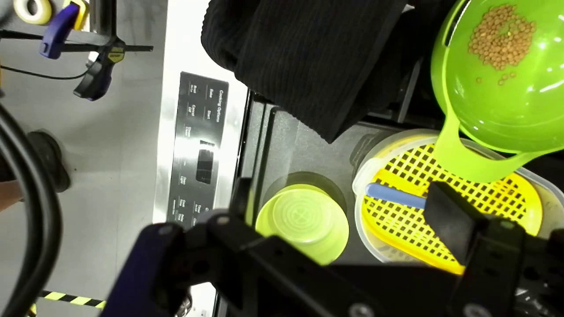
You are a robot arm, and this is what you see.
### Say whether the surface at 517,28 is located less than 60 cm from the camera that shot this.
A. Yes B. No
A

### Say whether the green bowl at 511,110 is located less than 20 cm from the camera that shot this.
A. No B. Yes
A

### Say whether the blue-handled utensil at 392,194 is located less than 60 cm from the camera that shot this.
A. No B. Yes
B

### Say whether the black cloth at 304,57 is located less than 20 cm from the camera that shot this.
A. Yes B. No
B

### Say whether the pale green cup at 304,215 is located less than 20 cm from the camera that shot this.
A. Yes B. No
B

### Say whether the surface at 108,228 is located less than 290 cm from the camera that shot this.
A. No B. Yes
B

